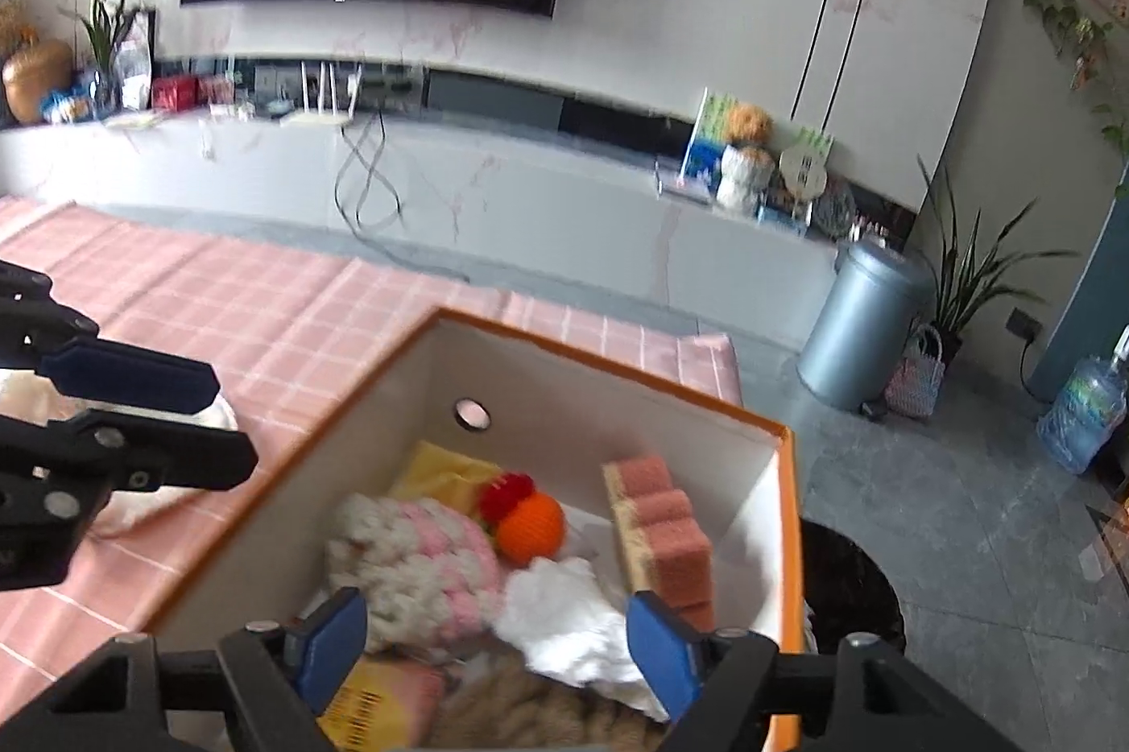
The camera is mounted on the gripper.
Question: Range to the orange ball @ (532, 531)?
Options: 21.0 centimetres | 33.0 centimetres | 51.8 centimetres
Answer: 33.0 centimetres

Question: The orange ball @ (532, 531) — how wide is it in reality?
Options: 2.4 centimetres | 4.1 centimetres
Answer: 4.1 centimetres

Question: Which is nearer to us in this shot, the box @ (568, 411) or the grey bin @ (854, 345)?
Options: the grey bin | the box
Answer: the box

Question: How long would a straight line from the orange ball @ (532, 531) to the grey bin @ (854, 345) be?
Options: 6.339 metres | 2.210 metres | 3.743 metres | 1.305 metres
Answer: 1.305 metres

